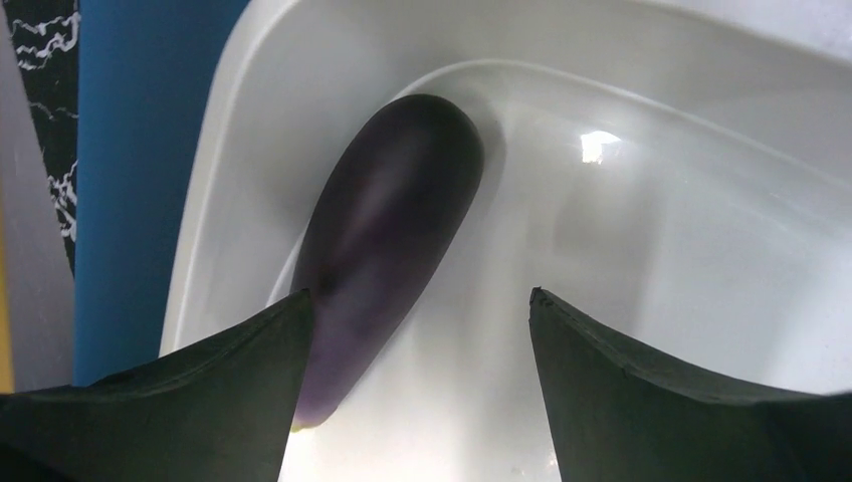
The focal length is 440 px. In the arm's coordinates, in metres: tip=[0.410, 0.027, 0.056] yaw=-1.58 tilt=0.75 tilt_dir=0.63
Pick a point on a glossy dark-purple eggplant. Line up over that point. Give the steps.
Glossy dark-purple eggplant: at (387, 230)
Spot straight below the gripper: (467, 266)
Offset right in the image ≈ -0.012 m
Offset up in the image ≈ 0.023 m
Image right, in the arm's axes = (cos(yaw), sin(yaw)) = (cos(-1.58), sin(-1.58)) = (-0.009, -1.000)
Image up, in the arm's axes = (-sin(yaw), cos(yaw)) = (1.000, -0.009)
Move = offset right × image right + offset up × image up = -0.012 × (-0.009, -1.000) + 0.023 × (1.000, -0.009) = (0.023, 0.012) m
Goal = tip + move = (0.410, 0.027) + (0.023, 0.012) = (0.433, 0.039) m
Length of the move = √(0.023² + 0.012²) = 0.026 m
Lined up before the move (within 0.02 m)? 0.026 ≥ 0.02, so no
